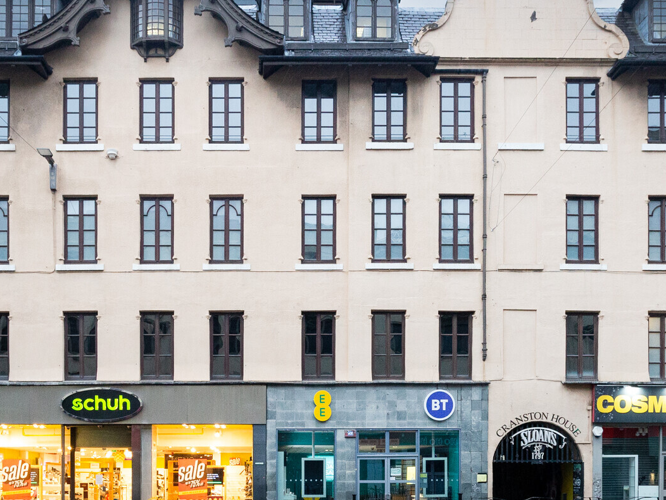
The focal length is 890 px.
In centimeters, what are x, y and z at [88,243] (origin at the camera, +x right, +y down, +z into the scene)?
(-658, -19, 2433)

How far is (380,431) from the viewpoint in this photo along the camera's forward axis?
2384 cm

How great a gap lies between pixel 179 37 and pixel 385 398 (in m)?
11.2

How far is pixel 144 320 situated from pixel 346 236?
586cm

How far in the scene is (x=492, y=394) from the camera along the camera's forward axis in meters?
23.9

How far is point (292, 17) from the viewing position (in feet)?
80.2

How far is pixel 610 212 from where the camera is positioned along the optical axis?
78.4 ft

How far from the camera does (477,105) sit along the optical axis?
23942mm

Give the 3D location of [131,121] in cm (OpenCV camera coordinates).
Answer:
(-545, -348, 2417)

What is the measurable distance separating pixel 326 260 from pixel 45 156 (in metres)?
7.90

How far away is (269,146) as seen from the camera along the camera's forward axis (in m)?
24.1

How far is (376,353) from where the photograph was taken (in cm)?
2415

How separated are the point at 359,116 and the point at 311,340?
620cm

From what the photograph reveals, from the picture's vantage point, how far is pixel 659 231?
2403 cm

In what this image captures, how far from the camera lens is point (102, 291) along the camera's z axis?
79.4 ft

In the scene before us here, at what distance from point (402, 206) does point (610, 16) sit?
8.81 m

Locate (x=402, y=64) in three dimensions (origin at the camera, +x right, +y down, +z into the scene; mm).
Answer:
(1862, -4933, 23414)

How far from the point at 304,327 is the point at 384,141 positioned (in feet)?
17.9
